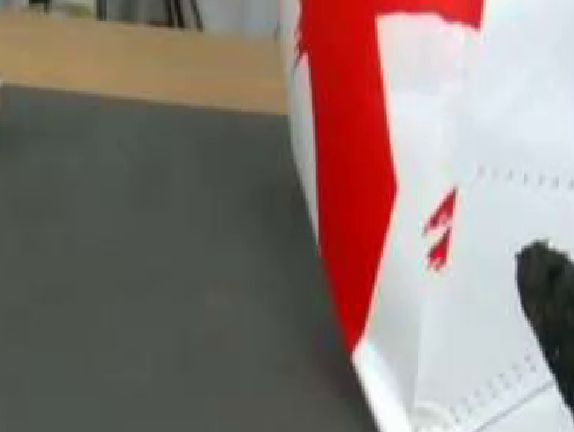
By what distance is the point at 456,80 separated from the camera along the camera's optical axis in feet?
0.864

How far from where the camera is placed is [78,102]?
1.943 ft

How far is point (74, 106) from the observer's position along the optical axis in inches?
23.02

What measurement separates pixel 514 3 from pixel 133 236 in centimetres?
24.2

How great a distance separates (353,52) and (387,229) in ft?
0.173

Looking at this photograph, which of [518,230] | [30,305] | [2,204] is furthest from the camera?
[2,204]

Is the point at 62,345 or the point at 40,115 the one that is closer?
the point at 62,345

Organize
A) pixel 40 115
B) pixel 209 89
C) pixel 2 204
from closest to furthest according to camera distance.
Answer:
pixel 2 204, pixel 40 115, pixel 209 89

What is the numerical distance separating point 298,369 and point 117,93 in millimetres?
361

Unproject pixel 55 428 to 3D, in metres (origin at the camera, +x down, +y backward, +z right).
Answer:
(0.065, -0.280, -0.095)

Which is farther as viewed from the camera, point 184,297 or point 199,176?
point 199,176

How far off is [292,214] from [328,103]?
0.564 ft

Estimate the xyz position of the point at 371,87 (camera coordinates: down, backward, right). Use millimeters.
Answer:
(-36, -283, 31)

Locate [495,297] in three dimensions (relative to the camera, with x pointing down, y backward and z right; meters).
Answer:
(0.022, -0.274, 0.074)

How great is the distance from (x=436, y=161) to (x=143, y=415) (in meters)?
0.139

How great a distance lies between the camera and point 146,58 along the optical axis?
2.397 feet

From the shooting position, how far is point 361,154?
0.293m

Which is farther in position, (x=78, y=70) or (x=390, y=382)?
(x=78, y=70)

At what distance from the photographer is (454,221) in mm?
271

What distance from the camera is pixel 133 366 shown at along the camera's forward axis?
1.051ft

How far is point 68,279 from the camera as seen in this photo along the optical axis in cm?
37.4

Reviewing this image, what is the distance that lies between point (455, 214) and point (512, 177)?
0.069 ft

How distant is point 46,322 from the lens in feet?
1.110
